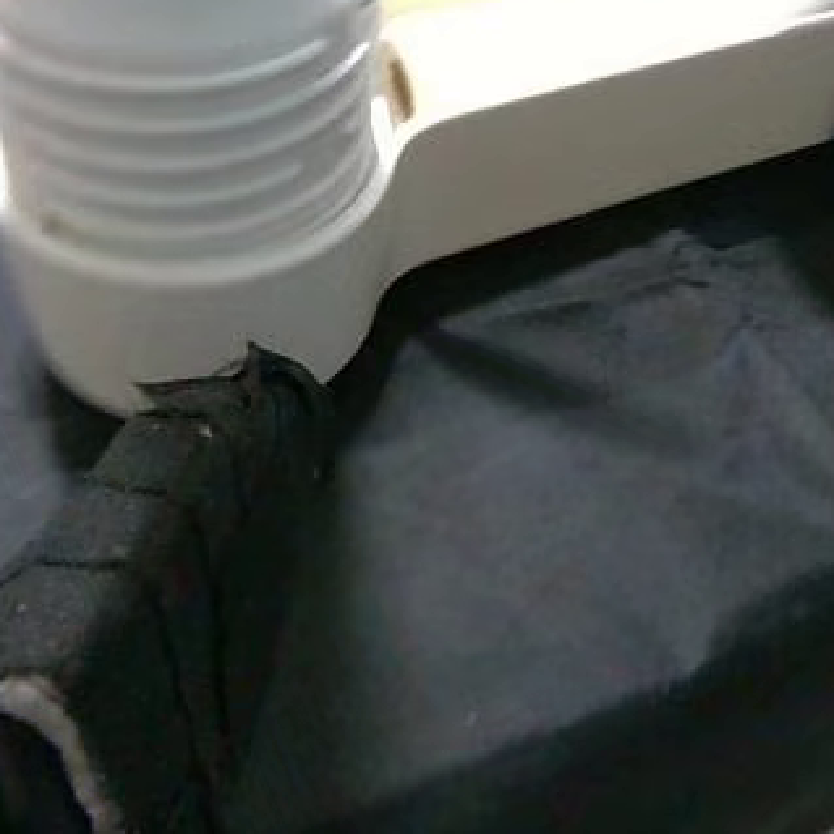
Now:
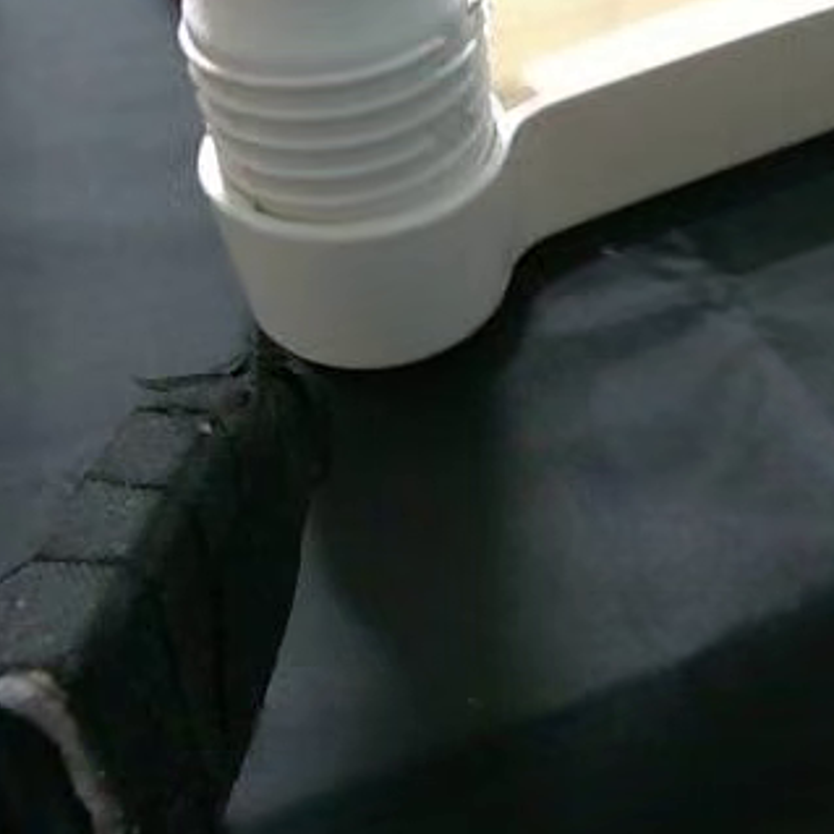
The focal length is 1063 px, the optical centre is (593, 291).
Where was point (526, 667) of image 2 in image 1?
[452, 695]
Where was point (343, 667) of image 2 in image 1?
hidden
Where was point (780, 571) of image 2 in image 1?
[718, 594]
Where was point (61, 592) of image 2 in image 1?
on the gripper
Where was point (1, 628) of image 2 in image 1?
on the gripper
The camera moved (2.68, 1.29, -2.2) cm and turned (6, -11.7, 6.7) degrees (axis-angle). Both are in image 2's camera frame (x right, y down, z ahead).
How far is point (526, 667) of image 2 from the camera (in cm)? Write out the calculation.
Same point in image 1: (452, 695)
Lens distortion: small
Corrected for the turn = (452, 695) rotated by (-6, 11.7, -6.7) degrees = (725, 829)
Shift in x = 725 − 526 = 199 px
Pixels from centre = 725 − 593 = 132 px
Depth = (focal length × move right − pixels from centre × move ahead) ÷ shift = (1063 × 2.68 − 132 × (-2.2)) ÷ 199 = (2848.84 − (-290.4)) ÷ 199 = 3139.24 ÷ 199 = 15.8 cm
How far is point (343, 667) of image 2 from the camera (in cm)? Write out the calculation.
Same point in image 1: hidden, so can't triangulate
Depth by eye ≈ 15.8 cm
